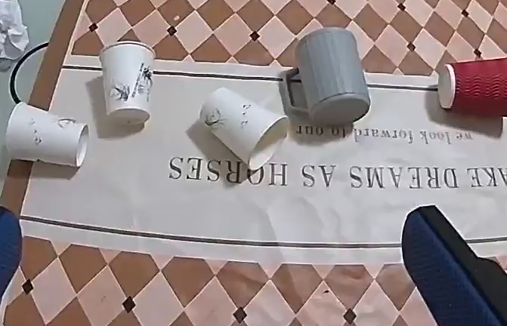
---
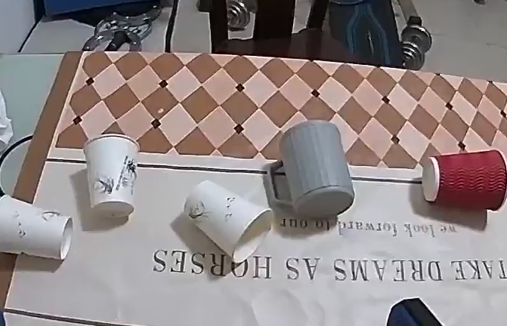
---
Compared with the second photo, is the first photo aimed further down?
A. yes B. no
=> A
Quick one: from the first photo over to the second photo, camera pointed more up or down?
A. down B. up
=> B
